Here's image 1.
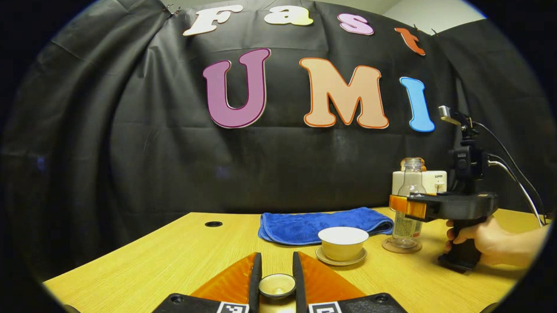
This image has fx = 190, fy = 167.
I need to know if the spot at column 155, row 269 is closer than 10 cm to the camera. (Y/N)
N
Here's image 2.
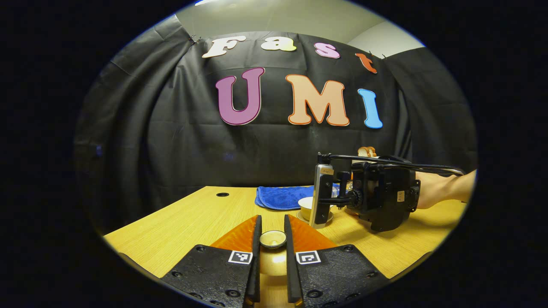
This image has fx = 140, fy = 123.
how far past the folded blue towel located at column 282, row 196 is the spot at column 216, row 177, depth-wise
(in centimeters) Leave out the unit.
22.0
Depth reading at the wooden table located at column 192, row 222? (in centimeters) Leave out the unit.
26.0
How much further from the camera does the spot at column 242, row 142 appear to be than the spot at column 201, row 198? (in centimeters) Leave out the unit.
17.6
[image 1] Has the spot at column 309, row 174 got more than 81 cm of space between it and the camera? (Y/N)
N
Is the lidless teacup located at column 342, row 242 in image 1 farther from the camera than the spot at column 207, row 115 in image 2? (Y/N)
N
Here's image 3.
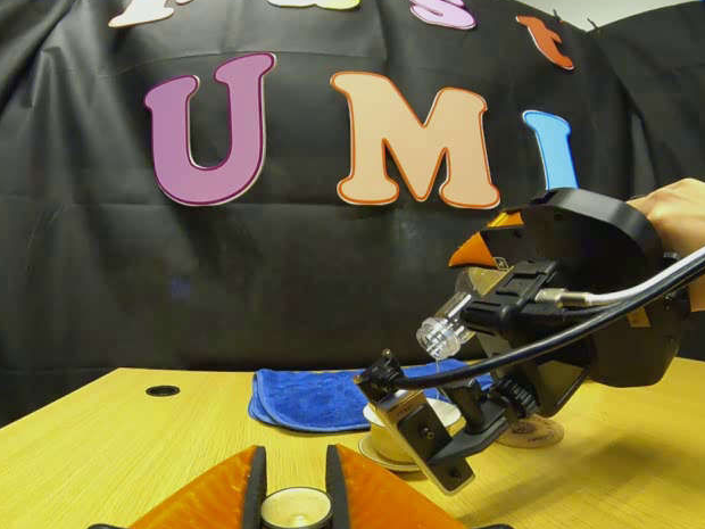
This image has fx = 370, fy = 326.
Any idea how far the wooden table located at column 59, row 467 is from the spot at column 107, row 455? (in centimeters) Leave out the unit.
5.5
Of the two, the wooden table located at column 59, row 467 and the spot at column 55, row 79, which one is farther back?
spot at column 55, row 79
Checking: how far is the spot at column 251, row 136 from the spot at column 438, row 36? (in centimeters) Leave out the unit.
60.1
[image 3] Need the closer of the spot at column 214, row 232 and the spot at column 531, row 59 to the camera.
spot at column 214, row 232
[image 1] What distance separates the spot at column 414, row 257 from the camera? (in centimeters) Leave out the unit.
23.2
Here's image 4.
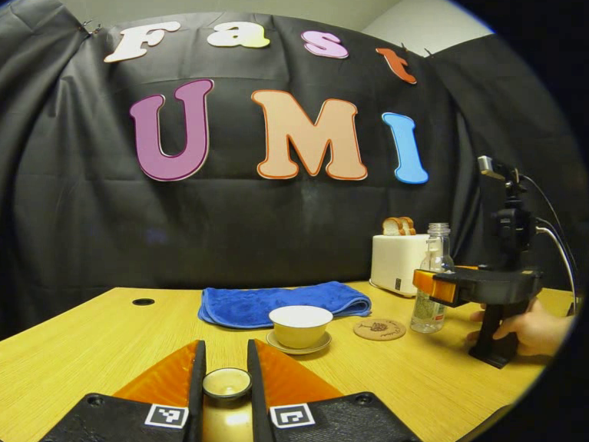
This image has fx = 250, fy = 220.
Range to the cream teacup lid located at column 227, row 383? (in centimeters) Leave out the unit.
8.7
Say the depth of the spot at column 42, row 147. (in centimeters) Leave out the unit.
39.8
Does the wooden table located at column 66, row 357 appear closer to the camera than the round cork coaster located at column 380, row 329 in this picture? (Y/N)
Y
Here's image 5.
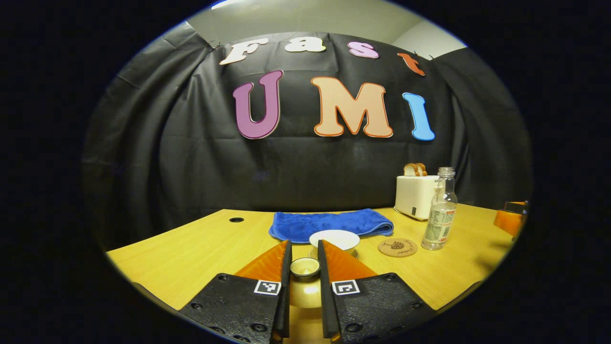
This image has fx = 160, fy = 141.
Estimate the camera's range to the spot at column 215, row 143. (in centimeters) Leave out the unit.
59.1
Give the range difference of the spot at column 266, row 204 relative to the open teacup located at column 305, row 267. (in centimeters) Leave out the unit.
52.0
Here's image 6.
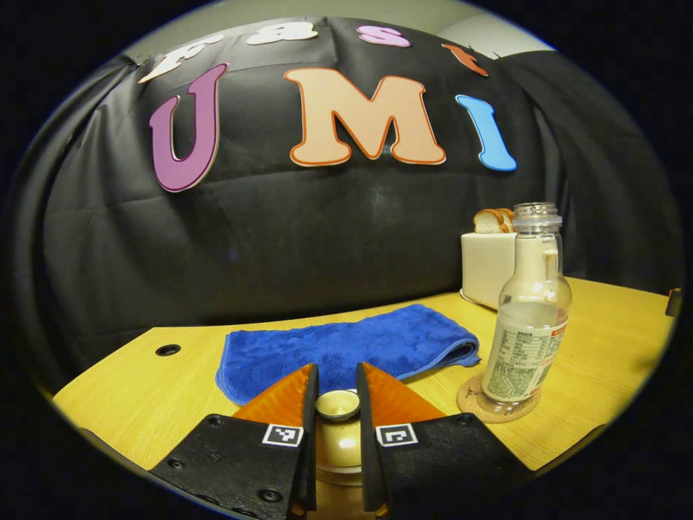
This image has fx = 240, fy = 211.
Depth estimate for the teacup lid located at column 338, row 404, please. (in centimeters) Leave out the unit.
10.3
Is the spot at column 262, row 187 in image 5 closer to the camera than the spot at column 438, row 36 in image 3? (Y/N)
Y
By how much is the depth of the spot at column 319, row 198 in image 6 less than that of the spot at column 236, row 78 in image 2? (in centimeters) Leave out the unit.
17.1
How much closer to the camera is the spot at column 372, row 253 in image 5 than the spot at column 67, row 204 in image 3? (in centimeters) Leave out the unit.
28.5
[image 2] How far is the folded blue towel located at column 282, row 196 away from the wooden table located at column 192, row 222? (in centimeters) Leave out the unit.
28.8
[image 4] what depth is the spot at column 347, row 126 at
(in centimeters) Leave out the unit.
73.6
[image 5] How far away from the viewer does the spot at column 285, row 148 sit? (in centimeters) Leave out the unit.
58.5
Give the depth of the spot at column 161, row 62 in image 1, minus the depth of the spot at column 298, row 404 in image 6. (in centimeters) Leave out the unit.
52.7
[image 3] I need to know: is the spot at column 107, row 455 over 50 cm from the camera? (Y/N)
N
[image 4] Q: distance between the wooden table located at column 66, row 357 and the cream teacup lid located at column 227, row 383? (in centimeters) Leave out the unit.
28.0
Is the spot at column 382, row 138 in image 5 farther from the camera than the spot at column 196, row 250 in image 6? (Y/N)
Y
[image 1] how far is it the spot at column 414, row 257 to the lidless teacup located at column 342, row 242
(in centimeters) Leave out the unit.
16.0
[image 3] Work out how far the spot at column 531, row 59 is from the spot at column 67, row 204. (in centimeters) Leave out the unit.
122.6
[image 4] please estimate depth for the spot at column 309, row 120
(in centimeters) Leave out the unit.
69.6
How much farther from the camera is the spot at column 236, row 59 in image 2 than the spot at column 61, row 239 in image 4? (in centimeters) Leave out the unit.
15.2
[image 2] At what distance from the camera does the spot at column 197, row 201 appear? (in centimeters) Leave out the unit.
41.7
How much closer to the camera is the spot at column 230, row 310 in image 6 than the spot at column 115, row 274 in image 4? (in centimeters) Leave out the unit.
10.1
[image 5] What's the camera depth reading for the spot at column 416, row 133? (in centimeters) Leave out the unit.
56.0
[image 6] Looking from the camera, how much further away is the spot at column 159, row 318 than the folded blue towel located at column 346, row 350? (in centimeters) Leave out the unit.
16.0
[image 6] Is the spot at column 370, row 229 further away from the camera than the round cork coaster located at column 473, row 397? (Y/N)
Y
